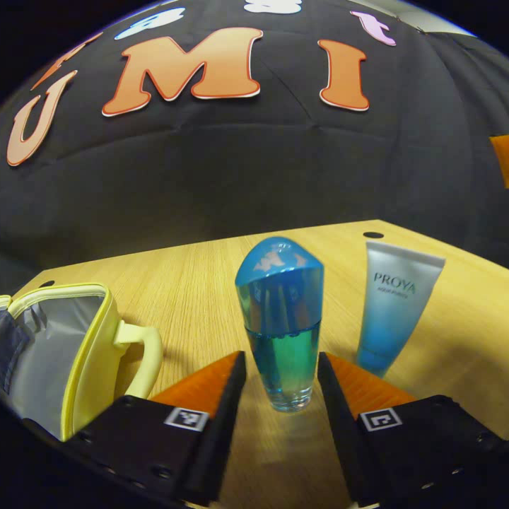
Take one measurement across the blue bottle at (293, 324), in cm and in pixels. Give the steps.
True size: about 3.6 cm
Edges: (245, 323), (320, 326)
Size in pixels = sqrt((320 - 245)^2 + (326 - 323)^2) = 75 px
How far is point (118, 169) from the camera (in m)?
0.359
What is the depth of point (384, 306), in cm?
12.9
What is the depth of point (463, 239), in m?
0.648
